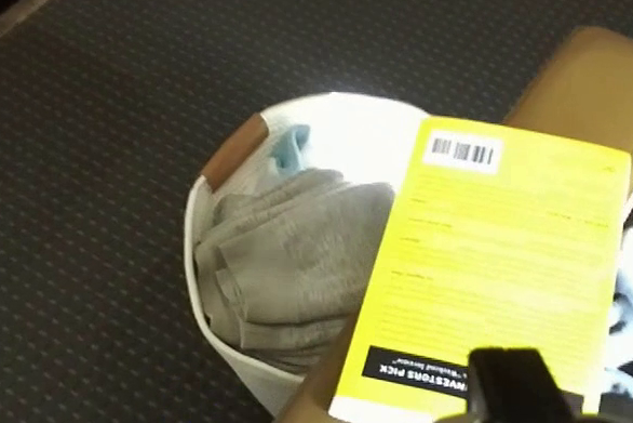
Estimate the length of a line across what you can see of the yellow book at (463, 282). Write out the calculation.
Actual size ≈ 13.5 cm
Endpoints: (374, 265), (606, 310)
Size in pixels = √((606 − 374)² + (310 − 265)²) = 236 px
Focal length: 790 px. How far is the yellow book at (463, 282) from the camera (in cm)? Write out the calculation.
Depth = focal length × actual size / size in pixels = 790 × 13.5 / 236 = 45.2 cm
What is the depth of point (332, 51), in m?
1.560
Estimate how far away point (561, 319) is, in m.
0.446
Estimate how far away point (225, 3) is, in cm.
161.7
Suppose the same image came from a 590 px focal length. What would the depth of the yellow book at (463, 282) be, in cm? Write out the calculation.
Depth = focal length × actual size / size in pixels = 590 × 13.5 / 236 = 33.8 cm
